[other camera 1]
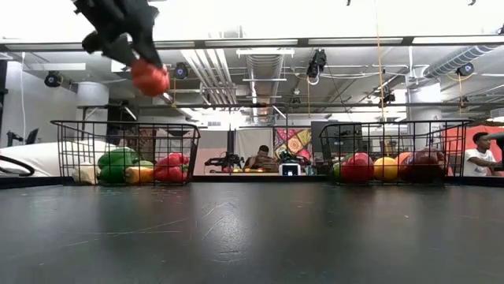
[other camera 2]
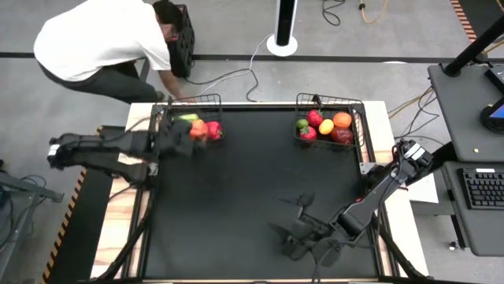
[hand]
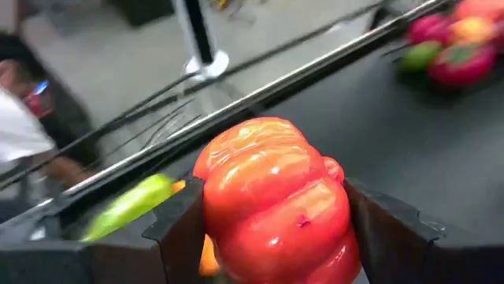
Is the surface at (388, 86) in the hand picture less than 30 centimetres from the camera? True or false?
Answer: False.
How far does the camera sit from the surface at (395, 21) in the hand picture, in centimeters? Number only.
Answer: 53
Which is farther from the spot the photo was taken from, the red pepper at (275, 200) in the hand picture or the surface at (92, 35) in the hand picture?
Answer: surface at (92, 35) in the hand picture
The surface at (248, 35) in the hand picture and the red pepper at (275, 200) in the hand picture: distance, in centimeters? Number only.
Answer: 216
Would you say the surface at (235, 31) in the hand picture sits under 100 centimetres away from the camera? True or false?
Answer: False.
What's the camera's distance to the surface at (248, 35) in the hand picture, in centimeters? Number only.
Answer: 205
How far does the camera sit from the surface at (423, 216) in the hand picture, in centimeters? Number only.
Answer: 7
